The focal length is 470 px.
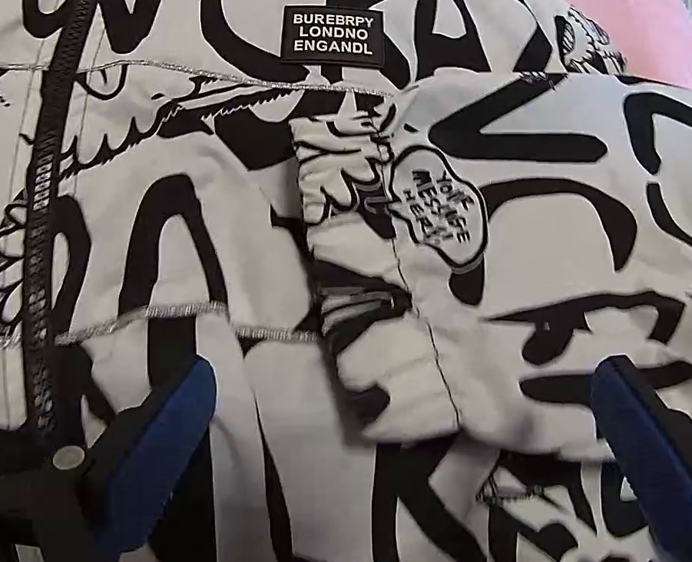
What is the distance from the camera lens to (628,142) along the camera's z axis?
209 mm

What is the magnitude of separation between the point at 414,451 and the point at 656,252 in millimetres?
148

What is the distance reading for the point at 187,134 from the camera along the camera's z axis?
168 millimetres

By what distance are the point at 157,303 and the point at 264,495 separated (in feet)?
0.217

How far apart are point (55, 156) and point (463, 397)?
171 millimetres

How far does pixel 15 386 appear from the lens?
125mm

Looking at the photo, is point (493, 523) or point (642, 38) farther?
point (642, 38)

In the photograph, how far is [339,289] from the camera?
6.23 inches

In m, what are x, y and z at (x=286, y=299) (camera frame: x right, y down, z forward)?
(-0.020, 0.006, 0.158)

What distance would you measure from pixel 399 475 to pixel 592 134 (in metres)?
0.183

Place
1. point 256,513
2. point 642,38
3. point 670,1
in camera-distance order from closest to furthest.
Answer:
point 256,513 → point 642,38 → point 670,1

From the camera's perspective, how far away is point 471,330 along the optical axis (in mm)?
166

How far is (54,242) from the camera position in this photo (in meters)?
0.144

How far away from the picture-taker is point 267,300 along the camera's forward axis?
0.510 feet

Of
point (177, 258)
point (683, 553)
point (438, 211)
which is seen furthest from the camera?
point (438, 211)

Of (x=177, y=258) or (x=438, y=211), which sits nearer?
(x=177, y=258)

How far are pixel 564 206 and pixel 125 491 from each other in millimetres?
197

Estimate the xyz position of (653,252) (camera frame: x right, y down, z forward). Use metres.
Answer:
(0.146, -0.010, 0.192)

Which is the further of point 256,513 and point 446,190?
point 446,190

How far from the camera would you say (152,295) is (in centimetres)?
14.1

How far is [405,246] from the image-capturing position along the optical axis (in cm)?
17.2

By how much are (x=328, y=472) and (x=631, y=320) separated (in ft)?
0.439

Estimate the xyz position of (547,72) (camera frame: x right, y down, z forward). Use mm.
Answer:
(109, -113, 224)
